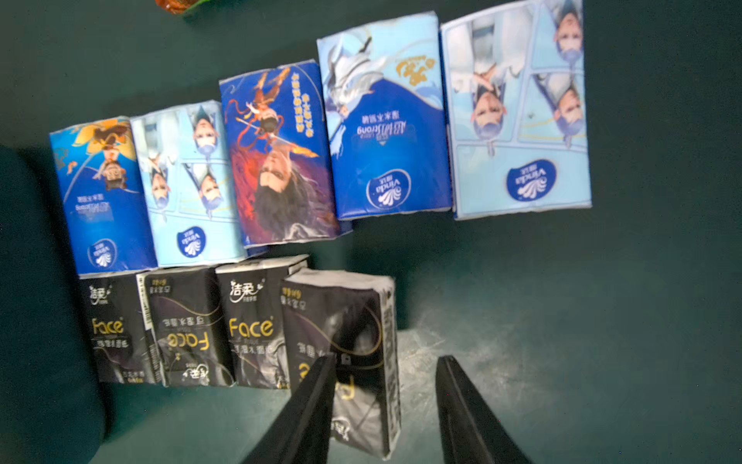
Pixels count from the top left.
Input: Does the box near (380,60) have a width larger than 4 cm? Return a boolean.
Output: true
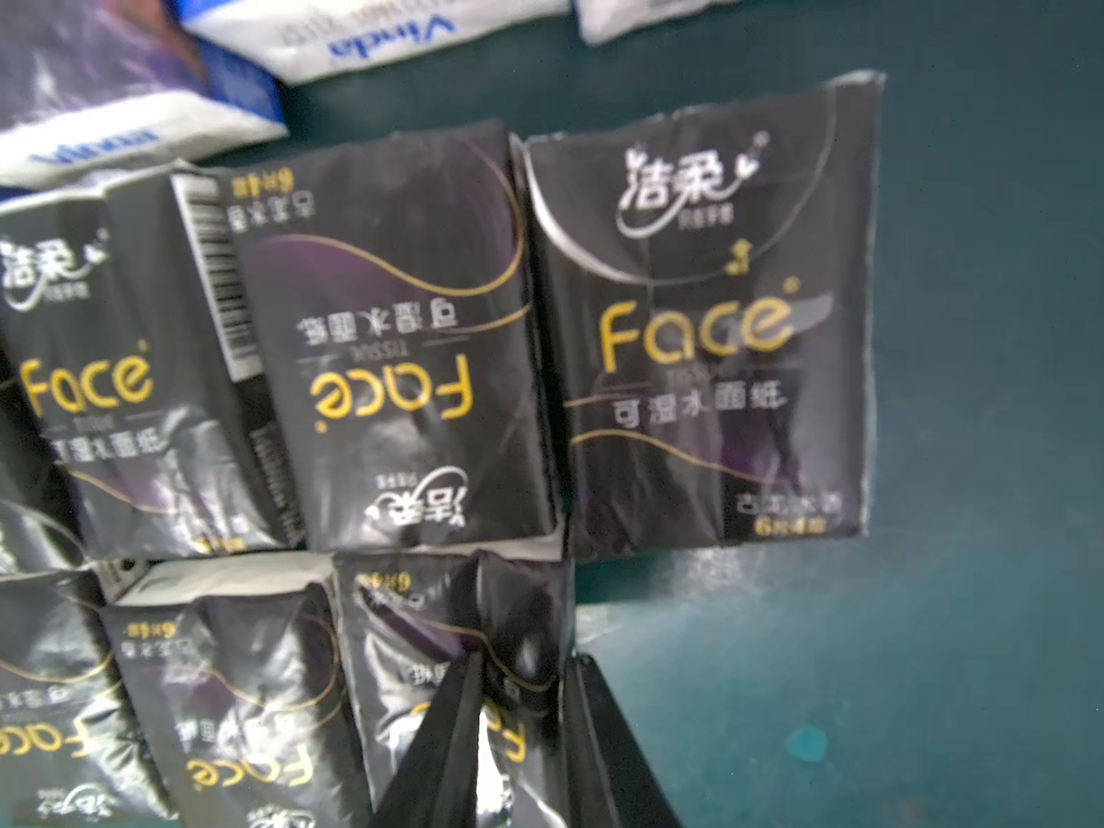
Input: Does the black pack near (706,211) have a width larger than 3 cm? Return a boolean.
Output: true
